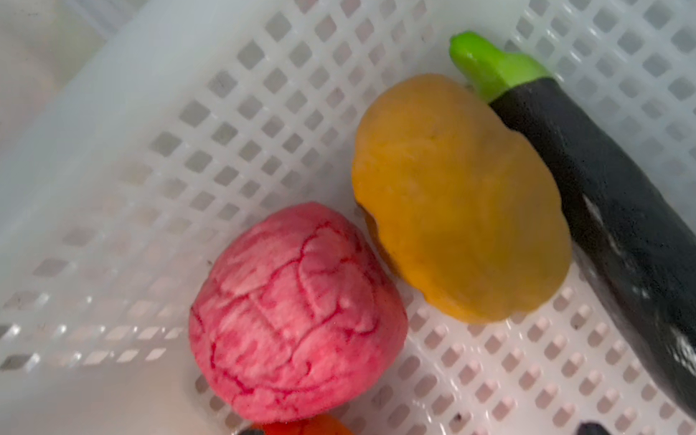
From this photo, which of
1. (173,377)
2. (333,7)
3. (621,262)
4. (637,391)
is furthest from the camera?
(173,377)

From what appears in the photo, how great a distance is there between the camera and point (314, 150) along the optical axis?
0.598 ft

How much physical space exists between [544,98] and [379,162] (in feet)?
0.219

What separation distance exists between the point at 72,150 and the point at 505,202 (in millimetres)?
113

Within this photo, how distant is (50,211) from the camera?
0.128 meters

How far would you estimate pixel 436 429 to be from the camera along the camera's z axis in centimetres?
20.6

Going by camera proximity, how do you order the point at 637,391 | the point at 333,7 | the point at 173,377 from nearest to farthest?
the point at 333,7, the point at 637,391, the point at 173,377

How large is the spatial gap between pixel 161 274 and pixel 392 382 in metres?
0.100

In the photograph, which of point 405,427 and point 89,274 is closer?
point 89,274

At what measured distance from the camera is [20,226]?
0.416ft

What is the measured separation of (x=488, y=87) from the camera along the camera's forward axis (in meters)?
0.177

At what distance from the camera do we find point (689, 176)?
0.157m

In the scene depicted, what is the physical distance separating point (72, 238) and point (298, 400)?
0.248 ft

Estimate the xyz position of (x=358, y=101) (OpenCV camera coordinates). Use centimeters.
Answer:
(0.5, -4.0, 17.9)

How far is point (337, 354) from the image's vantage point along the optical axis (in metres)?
0.148

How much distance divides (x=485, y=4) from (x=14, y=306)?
0.168 m

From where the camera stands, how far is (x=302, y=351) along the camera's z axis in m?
0.148

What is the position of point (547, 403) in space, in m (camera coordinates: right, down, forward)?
(0.085, 0.073, 0.201)

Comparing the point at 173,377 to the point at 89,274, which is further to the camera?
the point at 173,377

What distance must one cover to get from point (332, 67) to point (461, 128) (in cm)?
4.6

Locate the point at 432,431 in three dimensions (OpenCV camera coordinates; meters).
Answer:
(0.037, 0.083, 0.207)

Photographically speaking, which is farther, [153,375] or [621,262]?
[153,375]

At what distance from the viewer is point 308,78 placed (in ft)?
0.502
